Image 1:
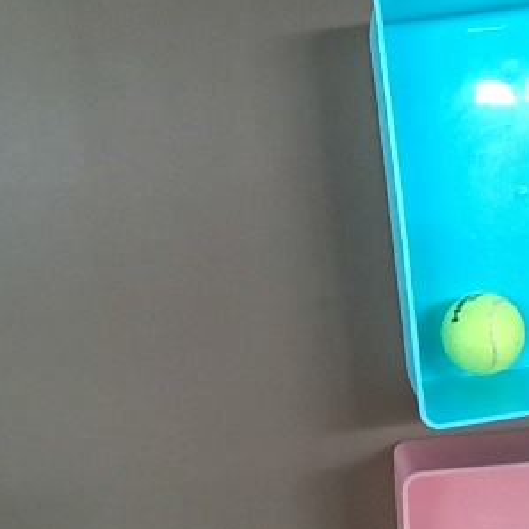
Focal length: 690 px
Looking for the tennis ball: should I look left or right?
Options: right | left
right
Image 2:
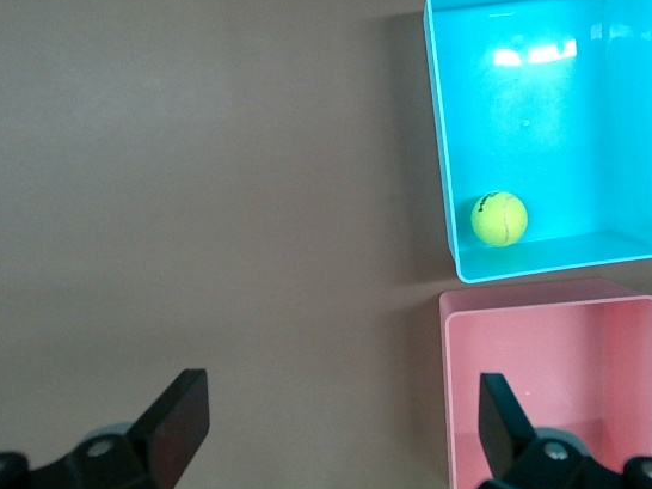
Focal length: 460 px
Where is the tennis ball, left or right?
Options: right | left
right
